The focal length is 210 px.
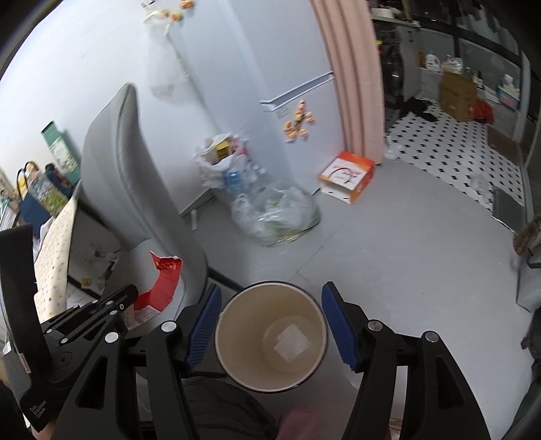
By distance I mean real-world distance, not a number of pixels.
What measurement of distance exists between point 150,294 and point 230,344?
0.320m

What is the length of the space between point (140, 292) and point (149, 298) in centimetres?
42.9

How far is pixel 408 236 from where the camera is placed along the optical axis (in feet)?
2.664

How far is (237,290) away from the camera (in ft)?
2.576

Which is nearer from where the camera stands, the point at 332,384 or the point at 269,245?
the point at 332,384

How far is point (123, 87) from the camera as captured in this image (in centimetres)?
26.7

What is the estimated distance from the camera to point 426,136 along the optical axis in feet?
3.756

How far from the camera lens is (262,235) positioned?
94.4 centimetres

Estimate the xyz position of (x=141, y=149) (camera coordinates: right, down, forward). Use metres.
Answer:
(-0.252, -0.162, 0.327)

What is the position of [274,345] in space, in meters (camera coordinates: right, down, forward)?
(0.013, 0.353, 0.579)

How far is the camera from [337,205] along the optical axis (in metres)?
1.036

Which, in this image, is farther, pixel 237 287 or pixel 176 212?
pixel 237 287

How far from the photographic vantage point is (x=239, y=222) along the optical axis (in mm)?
936

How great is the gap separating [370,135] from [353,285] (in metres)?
0.756

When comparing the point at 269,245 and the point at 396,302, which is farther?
the point at 269,245

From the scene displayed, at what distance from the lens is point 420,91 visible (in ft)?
4.922

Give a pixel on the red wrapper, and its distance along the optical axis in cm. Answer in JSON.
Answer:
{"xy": [162, 284], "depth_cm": 20.7}

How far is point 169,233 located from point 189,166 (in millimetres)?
904

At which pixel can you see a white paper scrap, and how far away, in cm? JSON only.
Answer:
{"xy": [291, 343], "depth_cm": 56.8}
